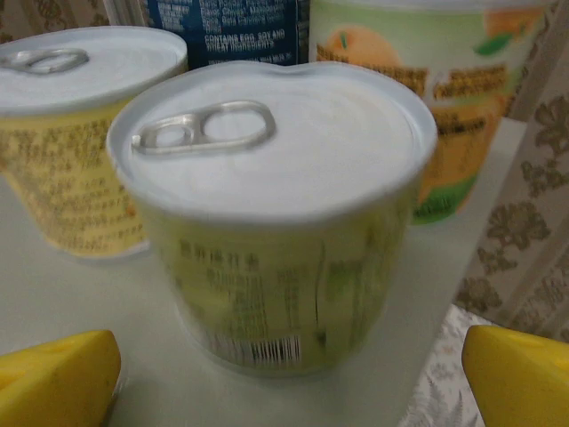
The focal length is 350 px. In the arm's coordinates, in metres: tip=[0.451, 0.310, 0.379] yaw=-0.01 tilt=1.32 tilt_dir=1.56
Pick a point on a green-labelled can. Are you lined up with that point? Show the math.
Green-labelled can: at (281, 222)
Where the gripper would land if it went straight down: (291, 345)
Error right in the image ≈ -0.002 m
Error up in the image ≈ -0.007 m, after correcting for the viewing angle (in raw pixels, the point is above the landing spot)
Image right, in the arm's axes = (cos(yaw), sin(yaw)) = (cos(-0.01), sin(-0.01)) = (1.000, -0.010)
Image up, in the arm's axes = (-sin(yaw), cos(yaw)) = (0.010, 1.000)
Move = error right × image right + error up × image up = -0.002 × (1.000, -0.010) + (-0.007) × (0.010, 1.000) = (-0.002, -0.007) m
Target = tip + move = (0.451, 0.310) + (-0.002, -0.007) = (0.449, 0.303) m
Distance to move = √((-0.002)² + (-0.007)²) = 0.007 m
Lined up (within 0.02 m)? 0.007 < 0.02, so yes
